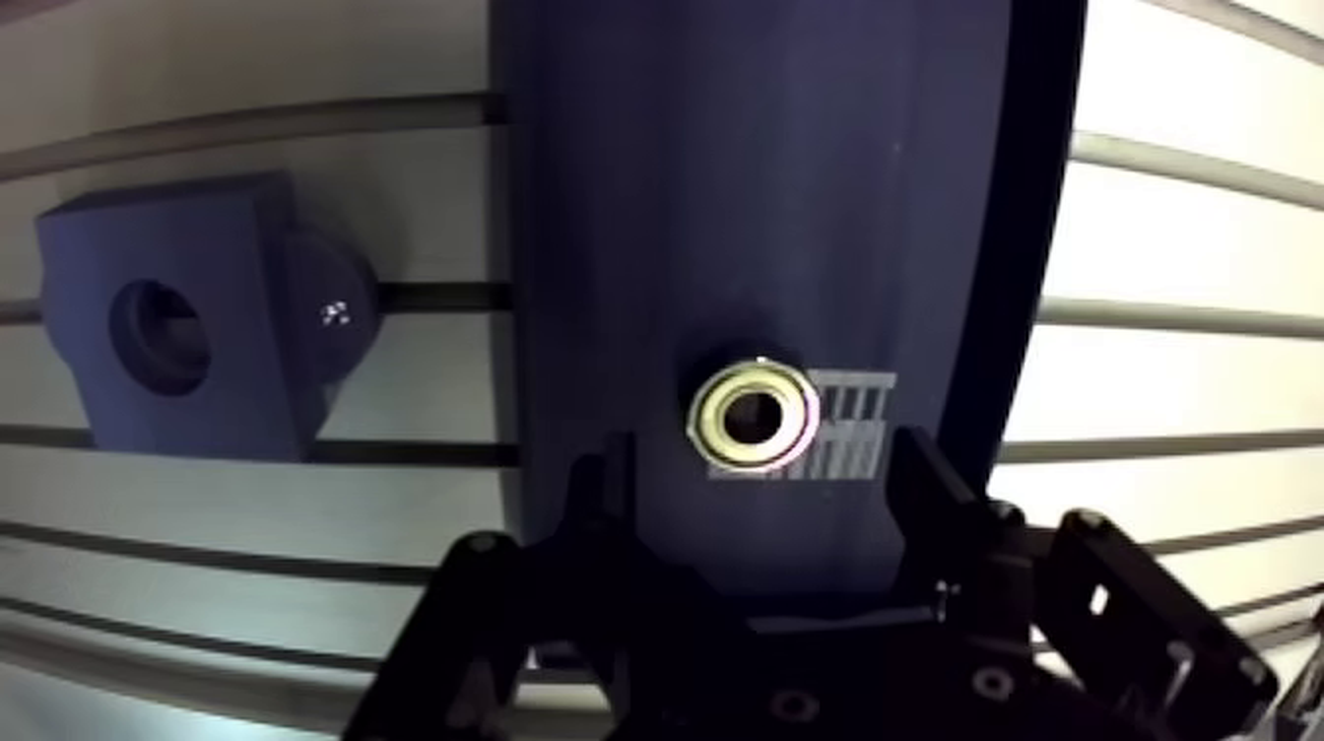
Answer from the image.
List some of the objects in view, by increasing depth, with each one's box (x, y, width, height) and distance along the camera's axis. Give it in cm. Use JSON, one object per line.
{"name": "dark blue tray", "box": [495, 0, 589, 597], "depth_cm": 17.7}
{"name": "gold metal ring", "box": [686, 357, 134, 116], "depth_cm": 19.4}
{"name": "blue plastic block", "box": [37, 173, 339, 288], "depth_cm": 19.4}

